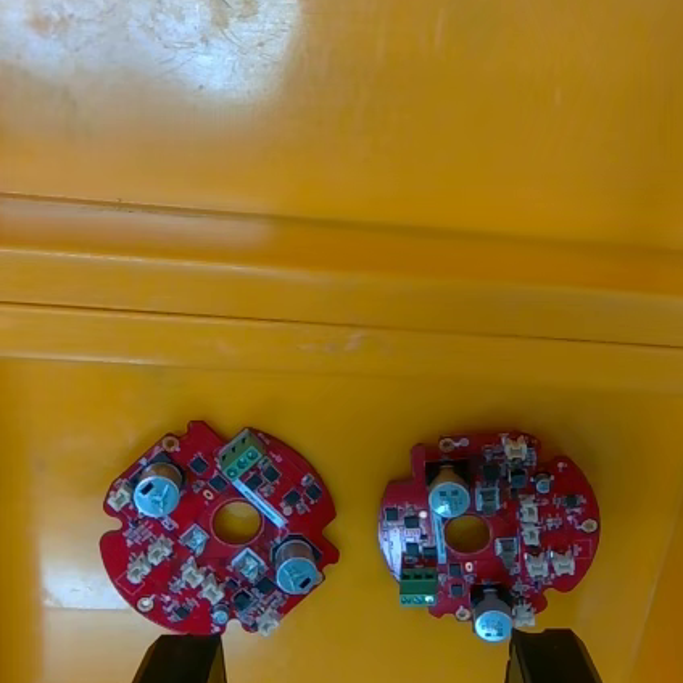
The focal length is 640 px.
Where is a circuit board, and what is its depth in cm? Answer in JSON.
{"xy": [168, 553], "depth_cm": 25.0}
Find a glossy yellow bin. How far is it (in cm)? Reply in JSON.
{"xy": [353, 166], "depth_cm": 22.2}
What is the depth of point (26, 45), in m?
0.203
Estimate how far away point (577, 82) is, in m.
0.219
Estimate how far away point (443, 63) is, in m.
0.214
